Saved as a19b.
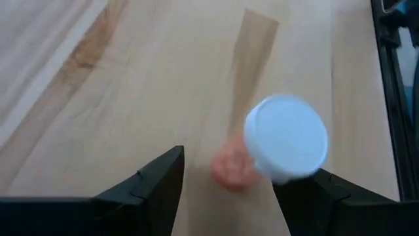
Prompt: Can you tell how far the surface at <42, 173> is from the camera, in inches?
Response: 3.8 in.

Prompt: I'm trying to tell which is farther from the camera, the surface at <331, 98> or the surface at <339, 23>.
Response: The surface at <339, 23>.

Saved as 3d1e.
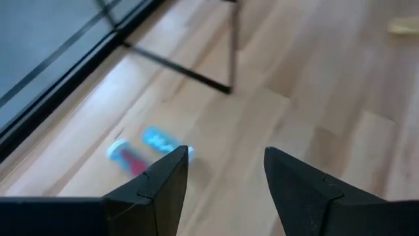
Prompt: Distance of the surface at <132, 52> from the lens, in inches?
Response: 12.8 in.

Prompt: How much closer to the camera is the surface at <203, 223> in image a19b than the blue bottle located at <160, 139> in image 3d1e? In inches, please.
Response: 5.7 in.

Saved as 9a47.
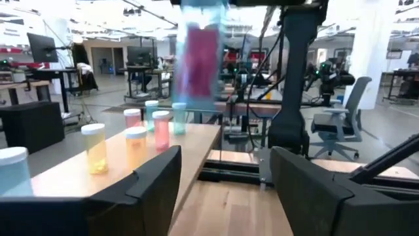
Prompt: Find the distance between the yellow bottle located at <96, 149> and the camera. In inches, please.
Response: 10.5 in.

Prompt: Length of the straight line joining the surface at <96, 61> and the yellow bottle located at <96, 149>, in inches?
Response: 214.6 in.

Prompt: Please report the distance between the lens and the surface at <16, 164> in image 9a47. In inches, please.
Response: 7.2 in.

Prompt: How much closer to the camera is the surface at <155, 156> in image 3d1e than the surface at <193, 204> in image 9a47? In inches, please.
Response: 7.4 in.

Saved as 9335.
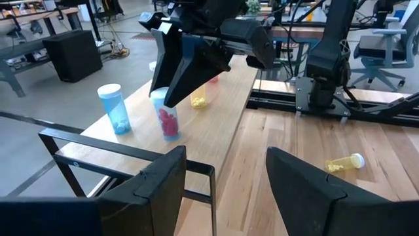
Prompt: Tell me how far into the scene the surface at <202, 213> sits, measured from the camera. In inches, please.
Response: 12.9 in.

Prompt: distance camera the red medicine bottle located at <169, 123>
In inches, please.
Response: 9.5 in.

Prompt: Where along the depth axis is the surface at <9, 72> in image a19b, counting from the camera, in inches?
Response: 4.4 in.

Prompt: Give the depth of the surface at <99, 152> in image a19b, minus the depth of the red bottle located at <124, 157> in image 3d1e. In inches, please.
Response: -5.6 in.

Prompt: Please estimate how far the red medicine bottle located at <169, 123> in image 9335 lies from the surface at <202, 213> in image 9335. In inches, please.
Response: 6.7 in.

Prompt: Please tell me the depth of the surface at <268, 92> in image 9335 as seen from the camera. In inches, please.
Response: 23.8 in.

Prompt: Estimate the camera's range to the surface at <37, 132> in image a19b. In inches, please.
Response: 4.1 in.

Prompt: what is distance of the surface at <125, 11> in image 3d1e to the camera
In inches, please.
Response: 13.5 in.

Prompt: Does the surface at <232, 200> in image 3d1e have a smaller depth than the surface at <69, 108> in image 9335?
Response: Yes.

